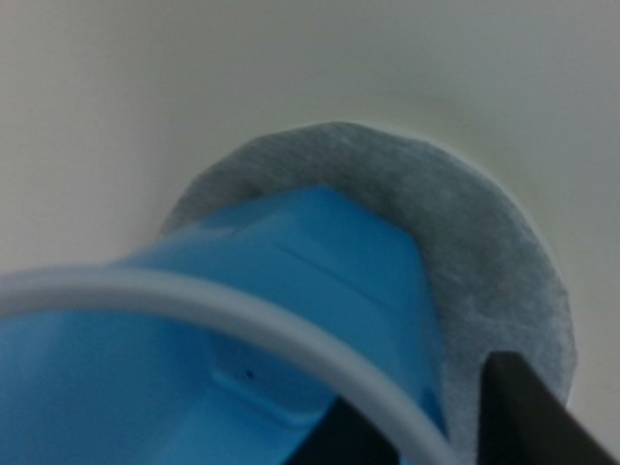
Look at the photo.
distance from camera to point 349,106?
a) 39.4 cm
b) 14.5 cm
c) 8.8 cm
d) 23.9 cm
b
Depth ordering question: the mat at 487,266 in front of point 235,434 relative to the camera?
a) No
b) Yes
b
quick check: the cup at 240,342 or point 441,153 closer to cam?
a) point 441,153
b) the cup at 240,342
a
